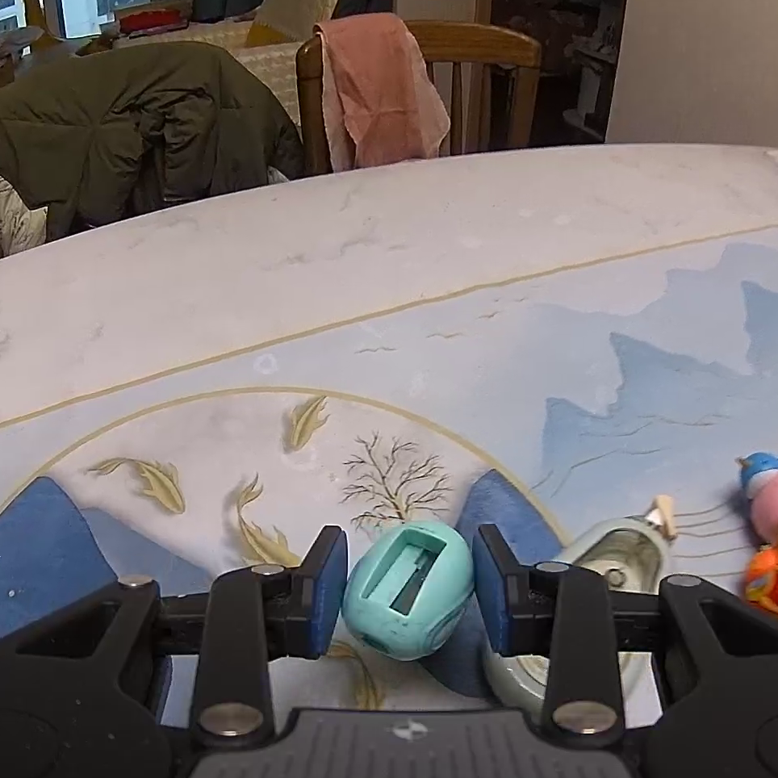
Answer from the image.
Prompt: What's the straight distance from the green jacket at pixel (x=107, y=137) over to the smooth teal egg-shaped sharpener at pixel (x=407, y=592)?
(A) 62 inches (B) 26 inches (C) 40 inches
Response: C

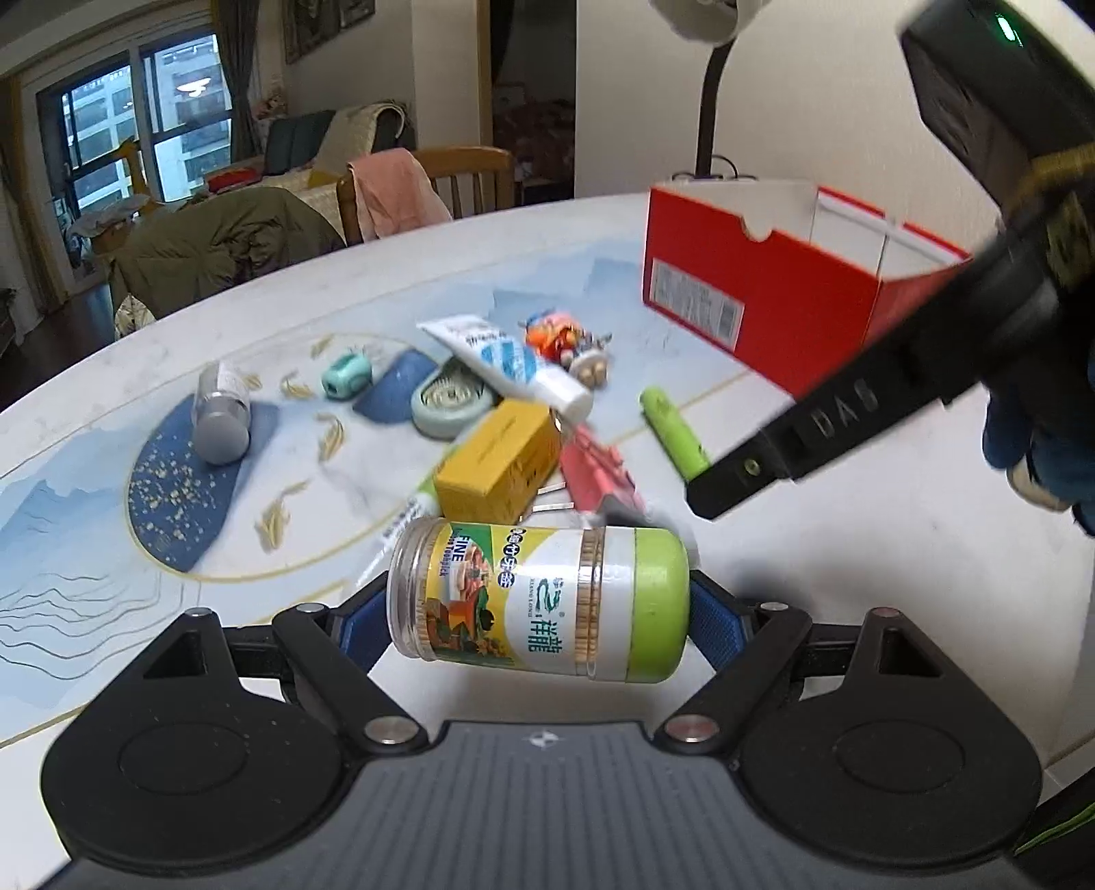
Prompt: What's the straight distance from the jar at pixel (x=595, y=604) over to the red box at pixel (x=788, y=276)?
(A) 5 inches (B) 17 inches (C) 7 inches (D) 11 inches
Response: D

